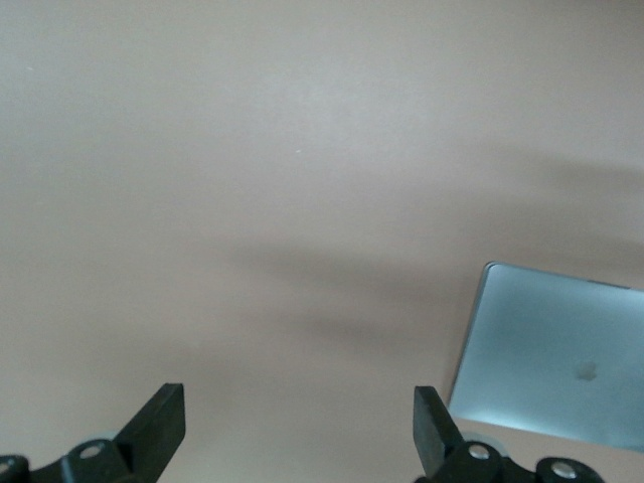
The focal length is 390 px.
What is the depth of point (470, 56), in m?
0.43
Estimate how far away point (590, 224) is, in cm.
46.4
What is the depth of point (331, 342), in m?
0.50
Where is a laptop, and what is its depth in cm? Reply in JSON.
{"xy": [553, 357], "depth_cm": 48.7}
